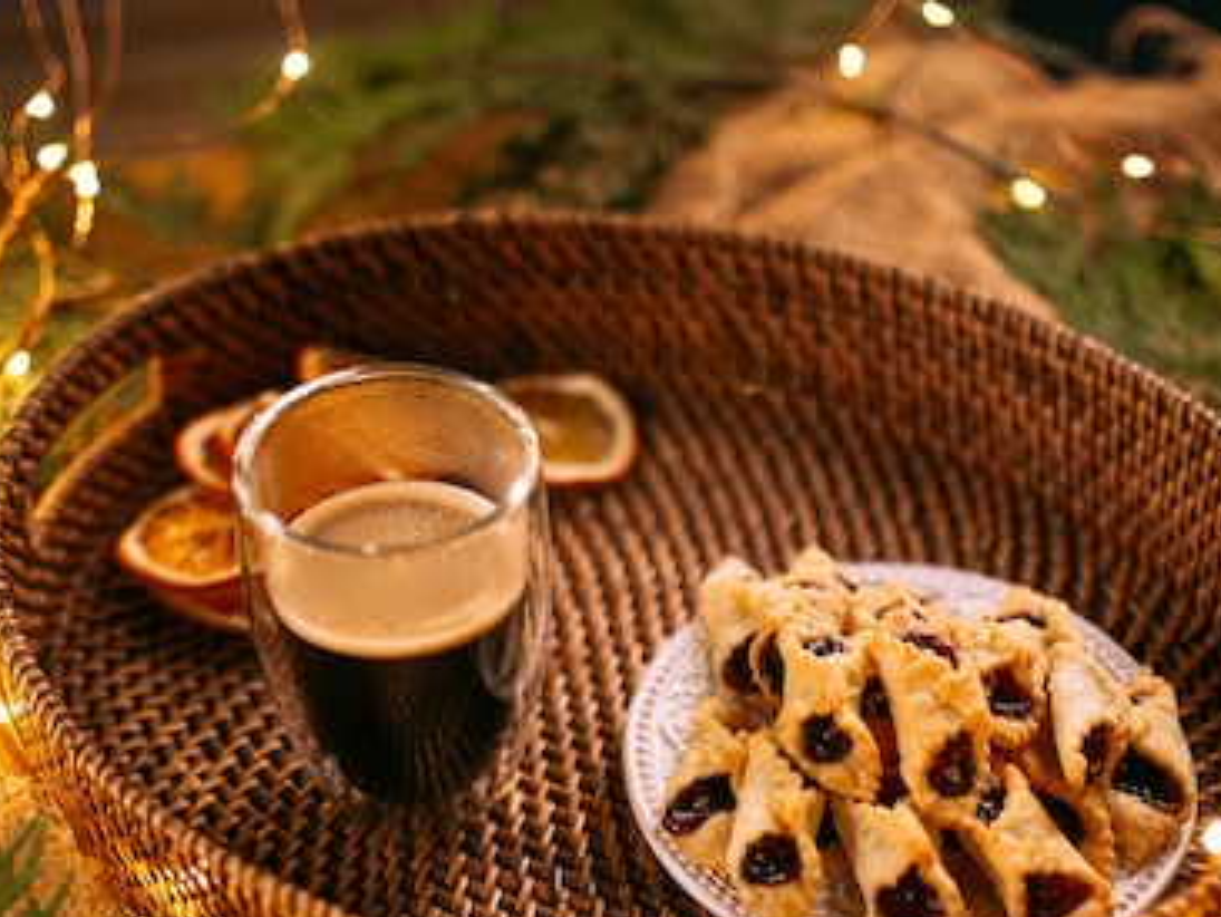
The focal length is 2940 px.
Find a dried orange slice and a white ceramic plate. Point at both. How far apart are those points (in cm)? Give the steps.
Dried orange slice: at (185, 557), depth ≈ 86.3 cm
White ceramic plate: at (841, 898), depth ≈ 75.8 cm
Offset in the image plane ≈ 20.7 cm
Depth offset = 86.3 - 75.8 = 10.5 cm
Distance = sqrt(offset in the image plane^2 + depth offset^2) = sqrt(20.7^2 + 10.5^2) = 23.2 cm
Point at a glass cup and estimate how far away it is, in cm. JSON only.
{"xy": [396, 577], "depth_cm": 73.9}
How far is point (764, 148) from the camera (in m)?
1.053
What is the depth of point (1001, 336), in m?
0.879
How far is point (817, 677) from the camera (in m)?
0.762
